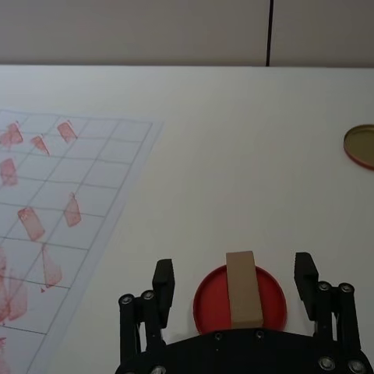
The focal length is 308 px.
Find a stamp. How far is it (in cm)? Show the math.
Pixel: (243, 289)
Edges: (228, 291), (258, 288)
Apparent span = √((258 − 228)² + (291 − 288)²) = 30 px
Real span ≈ 1.9 cm
Depth = focal length × real span / apparent span = 308 × 1.9 / 30 = 19.5 cm
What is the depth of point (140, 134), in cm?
33.9
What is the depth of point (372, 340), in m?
0.206
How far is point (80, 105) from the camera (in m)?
0.373
